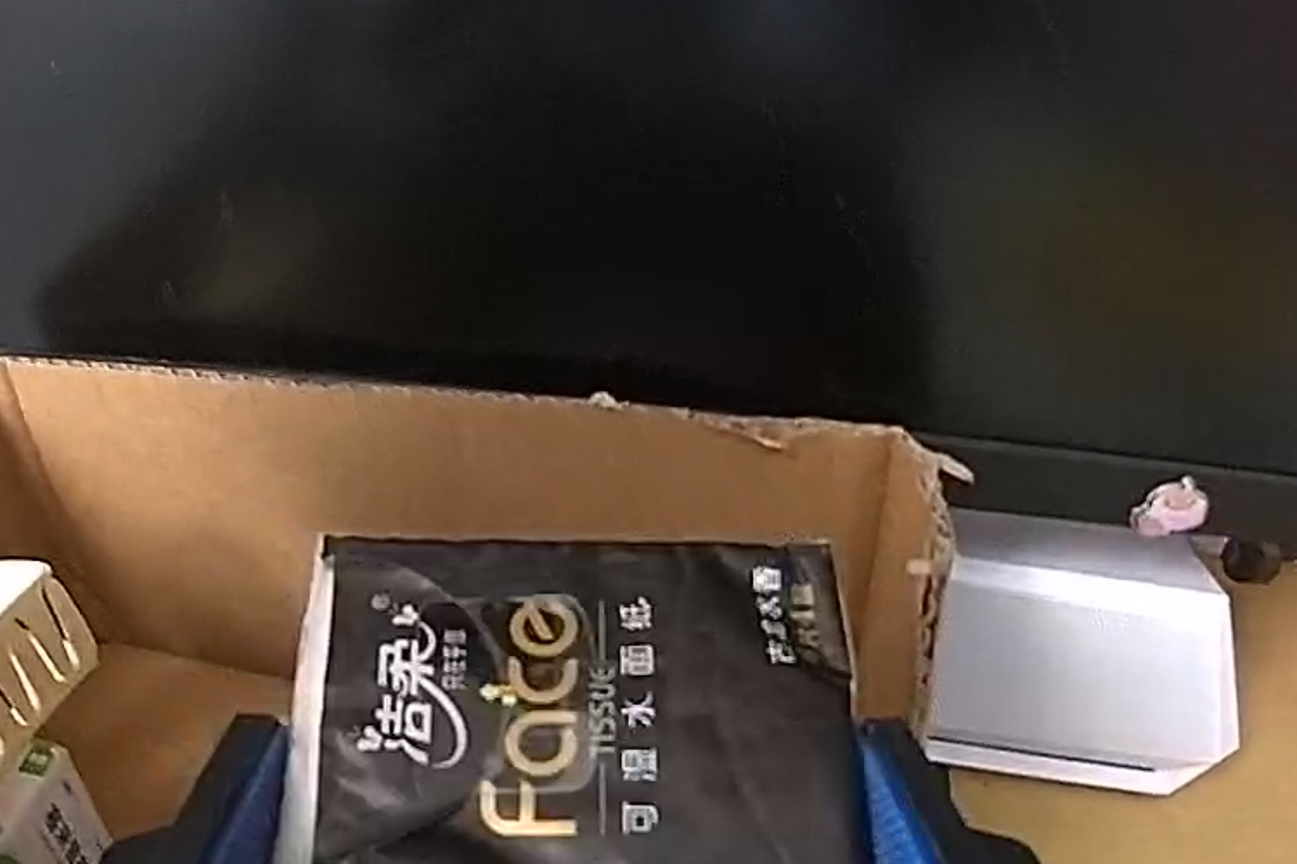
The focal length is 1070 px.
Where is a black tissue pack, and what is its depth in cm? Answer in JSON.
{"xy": [549, 747], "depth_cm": 11.0}
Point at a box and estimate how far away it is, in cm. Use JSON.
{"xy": [184, 496], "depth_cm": 25.5}
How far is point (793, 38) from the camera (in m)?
0.17
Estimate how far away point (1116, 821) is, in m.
0.25
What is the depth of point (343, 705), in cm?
11.3
